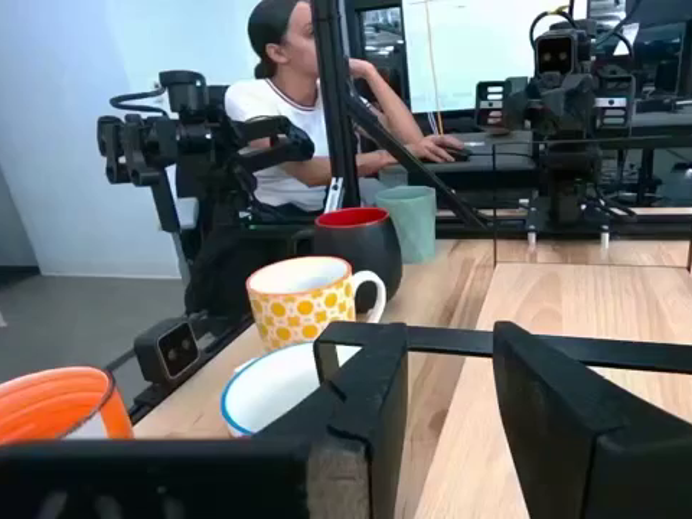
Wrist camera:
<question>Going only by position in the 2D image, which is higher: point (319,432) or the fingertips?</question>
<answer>the fingertips</answer>
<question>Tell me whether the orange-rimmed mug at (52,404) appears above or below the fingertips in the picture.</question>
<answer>below</answer>
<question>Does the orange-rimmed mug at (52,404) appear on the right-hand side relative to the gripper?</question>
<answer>nope</answer>
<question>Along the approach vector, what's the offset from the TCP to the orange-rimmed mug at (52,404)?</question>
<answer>roughly 0.133 m</answer>
